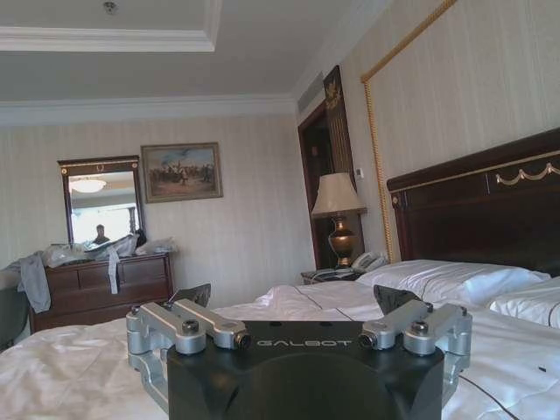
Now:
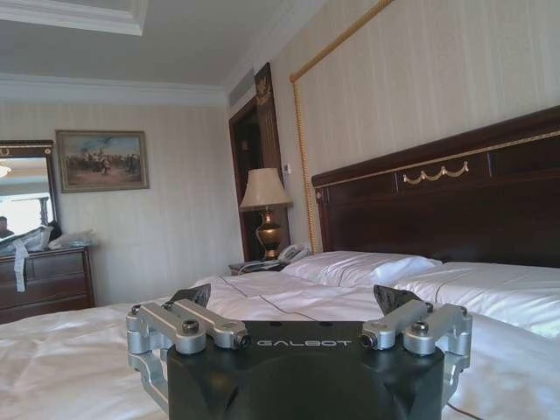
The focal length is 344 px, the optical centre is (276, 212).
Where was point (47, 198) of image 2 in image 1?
[134, 208]
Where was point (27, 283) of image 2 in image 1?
[119, 285]
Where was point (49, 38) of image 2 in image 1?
[135, 64]
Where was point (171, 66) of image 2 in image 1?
[242, 78]
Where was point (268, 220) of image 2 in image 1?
[340, 227]
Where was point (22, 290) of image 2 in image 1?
[115, 292]
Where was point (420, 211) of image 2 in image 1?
[519, 215]
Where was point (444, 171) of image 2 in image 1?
[550, 169]
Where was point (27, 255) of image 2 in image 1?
[118, 260]
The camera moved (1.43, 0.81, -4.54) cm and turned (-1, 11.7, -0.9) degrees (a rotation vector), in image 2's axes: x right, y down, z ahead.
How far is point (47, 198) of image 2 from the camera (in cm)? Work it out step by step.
Match in image 1: (134, 208)
Lens distortion: small
With the camera's turn undone = (134, 208) rotated by (1, -11.7, 0.9) degrees = (43, 198)
Shift in x = 43 − 47 = -4 px, too small to triangulate
Depth by eye ≈ 316.1 cm
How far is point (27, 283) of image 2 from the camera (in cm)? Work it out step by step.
Match in image 1: (119, 285)
Lens distortion: small
With the camera's turn undone = (119, 285) rotated by (1, -11.7, 0.9) degrees = (23, 284)
Shift in x = 23 − 27 = -4 px, too small to triangulate
Depth by eye ≈ 269.2 cm
